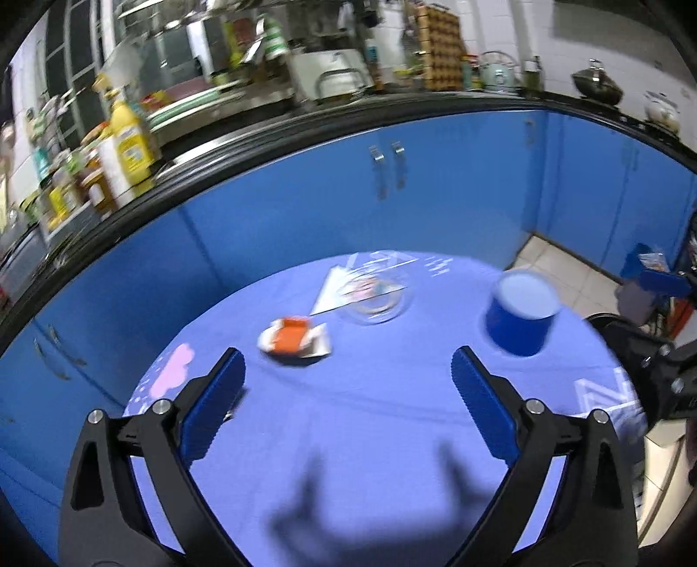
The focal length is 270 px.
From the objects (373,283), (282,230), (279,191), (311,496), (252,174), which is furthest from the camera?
(282,230)

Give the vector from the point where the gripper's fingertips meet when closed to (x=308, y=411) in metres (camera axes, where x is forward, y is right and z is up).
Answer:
(0.087, -0.034, -0.082)

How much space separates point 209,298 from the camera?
0.420 metres

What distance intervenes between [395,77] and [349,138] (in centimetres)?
77.3

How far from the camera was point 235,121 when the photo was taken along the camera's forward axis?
28.53 inches

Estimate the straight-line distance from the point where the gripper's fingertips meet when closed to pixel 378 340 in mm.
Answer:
143

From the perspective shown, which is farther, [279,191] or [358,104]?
[358,104]

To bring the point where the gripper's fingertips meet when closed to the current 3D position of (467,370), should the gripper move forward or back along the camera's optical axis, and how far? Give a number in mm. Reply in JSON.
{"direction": "back", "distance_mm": 39}

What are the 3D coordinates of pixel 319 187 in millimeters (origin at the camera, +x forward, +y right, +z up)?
(436, -47, 157)

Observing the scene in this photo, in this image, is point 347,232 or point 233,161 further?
point 347,232

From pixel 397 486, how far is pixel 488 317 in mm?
182

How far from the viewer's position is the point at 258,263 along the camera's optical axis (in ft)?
1.450

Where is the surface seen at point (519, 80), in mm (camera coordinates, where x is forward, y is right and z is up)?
(984, 999, 1159)

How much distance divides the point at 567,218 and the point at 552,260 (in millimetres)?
243

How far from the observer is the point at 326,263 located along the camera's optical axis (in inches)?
15.15

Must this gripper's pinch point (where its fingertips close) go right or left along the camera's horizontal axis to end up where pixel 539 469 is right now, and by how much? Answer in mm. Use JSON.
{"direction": "right", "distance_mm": 45}

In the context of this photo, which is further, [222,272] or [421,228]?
[421,228]

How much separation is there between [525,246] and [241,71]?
1.541 metres

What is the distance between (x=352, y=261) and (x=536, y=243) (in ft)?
4.515

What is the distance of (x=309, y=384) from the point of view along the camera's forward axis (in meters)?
0.240

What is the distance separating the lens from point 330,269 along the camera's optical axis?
37.2 cm

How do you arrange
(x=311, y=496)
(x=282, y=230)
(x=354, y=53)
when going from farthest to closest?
(x=354, y=53) > (x=282, y=230) > (x=311, y=496)

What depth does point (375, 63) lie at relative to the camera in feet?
2.671

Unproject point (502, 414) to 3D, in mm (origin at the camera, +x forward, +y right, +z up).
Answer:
(64, 47, -40)

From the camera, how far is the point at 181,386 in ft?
0.825

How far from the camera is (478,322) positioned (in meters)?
0.258

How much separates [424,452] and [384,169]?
477 millimetres
